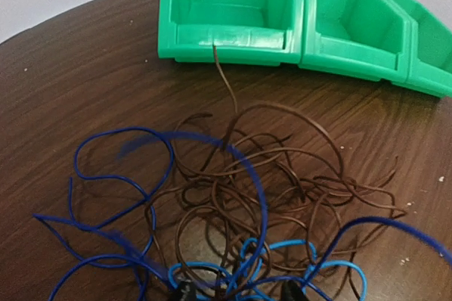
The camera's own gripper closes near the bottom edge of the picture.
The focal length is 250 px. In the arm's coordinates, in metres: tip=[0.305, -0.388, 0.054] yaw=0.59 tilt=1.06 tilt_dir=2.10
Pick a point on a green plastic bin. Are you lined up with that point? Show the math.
Green plastic bin: at (246, 13)
Where the gripper would land if lowered vertically: (230, 299)
Offset right in the picture ≈ 0.012 m
Offset up in the picture ≈ 0.318 m
Picture right, in the arm's axes = (cos(yaw), sin(yaw)) = (cos(0.59), sin(0.59)) = (0.831, 0.556)
Picture up, in the arm's axes = (-sin(yaw), cos(yaw)) = (-0.556, 0.831)
Move = offset right × picture right + offset up × picture up = 0.012 × (0.831, 0.556) + 0.318 × (-0.556, 0.831) = (-0.167, 0.271) m
New position = tip + move = (0.305, -0.388) + (-0.167, 0.271) = (0.138, -0.117) m
Distance to move = √((-0.167)² + 0.271²) = 0.318 m
Lined up (within 0.02 m)? 0.318 ≥ 0.02, so no
